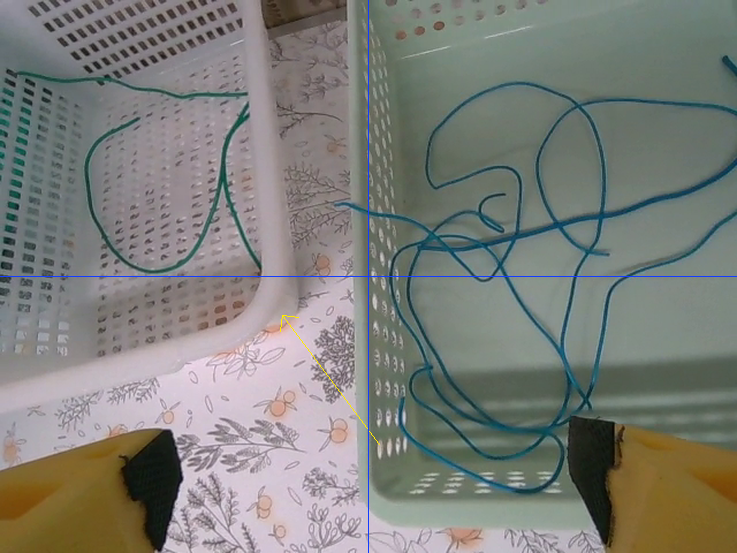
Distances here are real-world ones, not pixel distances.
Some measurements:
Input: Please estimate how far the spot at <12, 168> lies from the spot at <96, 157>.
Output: About 7.0cm apart.
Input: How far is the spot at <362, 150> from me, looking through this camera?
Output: 25.5cm from the camera.
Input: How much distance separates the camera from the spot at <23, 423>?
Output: The spot at <23, 423> sits about 36.7cm away.
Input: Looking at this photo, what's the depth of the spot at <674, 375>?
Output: About 24.7cm.
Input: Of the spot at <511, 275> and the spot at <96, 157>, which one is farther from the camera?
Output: The more distant is the spot at <96, 157>.
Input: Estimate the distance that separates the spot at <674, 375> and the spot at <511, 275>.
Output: Looks like 10.4cm.
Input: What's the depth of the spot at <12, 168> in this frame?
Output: The camera is 37.5cm from the spot at <12, 168>.
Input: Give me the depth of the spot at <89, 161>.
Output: The depth is 42.7cm.
